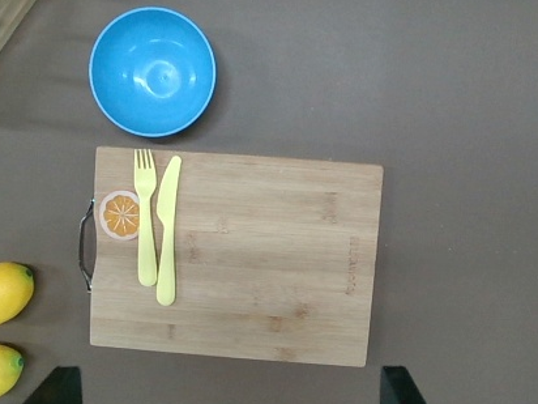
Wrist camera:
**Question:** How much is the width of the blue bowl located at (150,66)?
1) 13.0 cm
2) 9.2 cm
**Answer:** 1) 13.0 cm

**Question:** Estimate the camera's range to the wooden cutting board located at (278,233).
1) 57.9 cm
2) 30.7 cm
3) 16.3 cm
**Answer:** 1) 57.9 cm

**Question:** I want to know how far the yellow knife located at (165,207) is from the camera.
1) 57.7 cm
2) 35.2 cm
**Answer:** 1) 57.7 cm

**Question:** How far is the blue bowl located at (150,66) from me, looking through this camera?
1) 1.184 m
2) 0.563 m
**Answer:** 2) 0.563 m

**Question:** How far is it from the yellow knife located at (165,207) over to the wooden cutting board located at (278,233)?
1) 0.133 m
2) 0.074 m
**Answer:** 1) 0.133 m

